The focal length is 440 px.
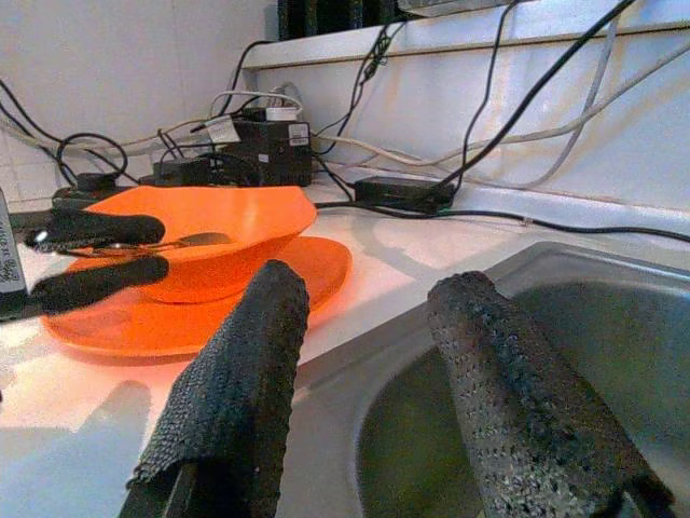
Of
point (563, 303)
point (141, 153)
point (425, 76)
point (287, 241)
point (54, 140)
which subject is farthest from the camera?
point (141, 153)

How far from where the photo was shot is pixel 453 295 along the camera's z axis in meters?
0.094

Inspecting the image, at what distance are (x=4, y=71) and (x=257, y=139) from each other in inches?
14.07

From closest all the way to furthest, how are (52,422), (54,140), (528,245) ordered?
(52,422)
(528,245)
(54,140)

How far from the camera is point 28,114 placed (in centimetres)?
63.9

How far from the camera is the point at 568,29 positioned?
16.98 inches

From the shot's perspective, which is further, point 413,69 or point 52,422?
point 413,69

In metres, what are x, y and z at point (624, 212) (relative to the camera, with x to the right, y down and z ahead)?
(0.293, -0.043, 0.446)

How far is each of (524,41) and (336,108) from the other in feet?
1.066

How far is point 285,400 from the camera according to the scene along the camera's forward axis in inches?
2.91

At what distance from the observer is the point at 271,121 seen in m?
0.705

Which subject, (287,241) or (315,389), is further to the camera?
(287,241)

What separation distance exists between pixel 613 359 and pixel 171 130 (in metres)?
0.729

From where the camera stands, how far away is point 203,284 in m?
0.282

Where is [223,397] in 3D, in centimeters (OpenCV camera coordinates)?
(-1.7, 2.1, 6.2)

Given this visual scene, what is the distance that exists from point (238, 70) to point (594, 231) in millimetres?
691

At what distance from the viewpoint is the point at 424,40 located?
555 millimetres

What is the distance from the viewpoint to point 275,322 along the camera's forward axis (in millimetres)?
82

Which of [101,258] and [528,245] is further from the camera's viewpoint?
[528,245]

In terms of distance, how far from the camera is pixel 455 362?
3.32 inches

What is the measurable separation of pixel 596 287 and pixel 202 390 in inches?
15.28

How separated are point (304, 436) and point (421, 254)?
26.5 cm

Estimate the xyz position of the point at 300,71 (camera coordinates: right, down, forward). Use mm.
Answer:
(-79, -325, 768)
